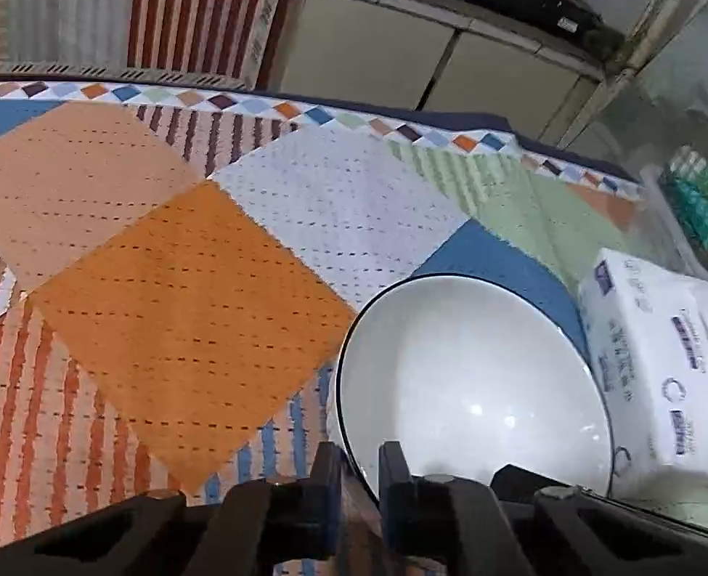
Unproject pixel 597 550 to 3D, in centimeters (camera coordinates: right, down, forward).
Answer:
(3.7, 3.9, 6.9)

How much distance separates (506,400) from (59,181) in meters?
0.269

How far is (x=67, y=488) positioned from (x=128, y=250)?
0.126m

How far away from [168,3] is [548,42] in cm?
81.3

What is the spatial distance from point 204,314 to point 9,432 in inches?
4.28

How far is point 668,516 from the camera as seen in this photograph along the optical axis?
0.257 m

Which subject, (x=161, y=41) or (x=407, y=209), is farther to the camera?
(x=161, y=41)

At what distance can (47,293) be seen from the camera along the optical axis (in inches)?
9.26

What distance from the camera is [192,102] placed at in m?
0.352

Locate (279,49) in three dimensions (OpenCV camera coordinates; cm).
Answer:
(-14.8, -48.3, 101.9)

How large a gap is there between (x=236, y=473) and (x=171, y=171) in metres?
0.183

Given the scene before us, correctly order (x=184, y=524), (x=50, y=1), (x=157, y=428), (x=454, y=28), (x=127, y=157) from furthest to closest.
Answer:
(x=454, y=28)
(x=50, y=1)
(x=127, y=157)
(x=157, y=428)
(x=184, y=524)

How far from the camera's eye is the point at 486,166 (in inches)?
15.56

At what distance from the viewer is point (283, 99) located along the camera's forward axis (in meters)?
0.381

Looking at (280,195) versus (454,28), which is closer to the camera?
(280,195)

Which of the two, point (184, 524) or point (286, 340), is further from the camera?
point (286, 340)

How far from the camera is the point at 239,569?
6.8cm

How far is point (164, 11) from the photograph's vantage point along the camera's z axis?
912 mm

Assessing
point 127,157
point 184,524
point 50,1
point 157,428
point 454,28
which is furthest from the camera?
point 454,28

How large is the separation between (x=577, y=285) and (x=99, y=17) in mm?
1001

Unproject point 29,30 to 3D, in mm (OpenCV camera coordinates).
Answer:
(-652, -538, 868)

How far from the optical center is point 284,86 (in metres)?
1.087

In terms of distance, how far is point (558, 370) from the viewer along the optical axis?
0.764 ft
